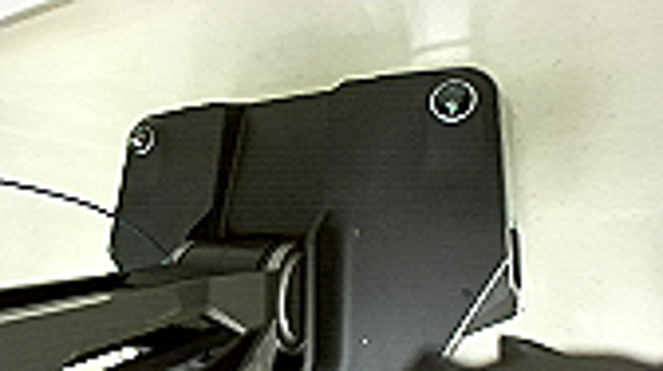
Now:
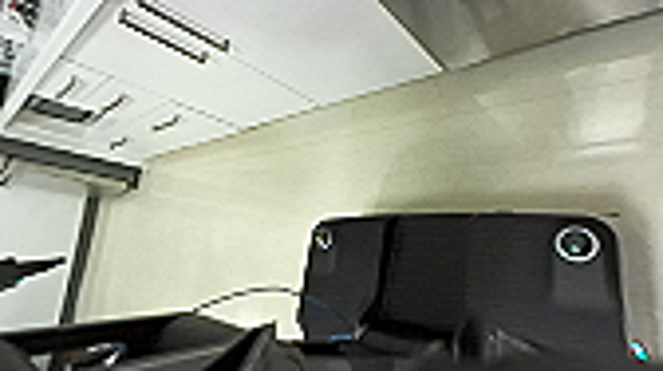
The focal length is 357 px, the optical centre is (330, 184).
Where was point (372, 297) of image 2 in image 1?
[207, 209]
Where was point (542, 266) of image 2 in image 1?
[414, 133]
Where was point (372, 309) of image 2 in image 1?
[206, 223]
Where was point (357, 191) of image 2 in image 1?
[202, 97]
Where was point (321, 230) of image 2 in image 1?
[140, 130]
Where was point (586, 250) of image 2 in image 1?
[463, 106]
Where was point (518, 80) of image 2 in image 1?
out of view
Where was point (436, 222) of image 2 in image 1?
[290, 105]
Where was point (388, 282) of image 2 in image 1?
[230, 186]
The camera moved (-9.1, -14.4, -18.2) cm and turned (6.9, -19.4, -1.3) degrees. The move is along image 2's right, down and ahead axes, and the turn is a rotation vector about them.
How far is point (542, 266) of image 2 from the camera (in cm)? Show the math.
In image 1: (414, 133)
Lens distortion: small
Corrected for the turn = (414, 133) rotated by (-6.9, 19.4, 1.3) degrees = (558, 176)
Disparity in y = 176 - 266 = -90 px
Pixels from centre = 176 - 184 = -8 px
Depth = (focal length * move down - pixels from centre * move ahead) / disparity = (357 * (-14.4) - (-8) * (-18.2)) / (-90) = (-5140.8 - 145.6) / (-90) = -5286.4 / (-90) = 58.7 cm
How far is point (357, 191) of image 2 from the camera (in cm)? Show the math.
In image 1: (202, 97)
Lens distortion: small
Corrected for the turn = (202, 97) rotated by (-6.9, 19.4, 1.3) degrees = (331, 144)
Disparity in y = 144 - 191 = -47 px
Pixels from centre = 144 - 184 = -40 px
Depth = (focal length * move down - pixels from centre * move ahead) / disparity = (357 * (-14.4) - (-40) * (-18.2)) / (-47) = (-5140.8 - 728) / (-47) = -5868.8 / (-47) = 124.9 cm
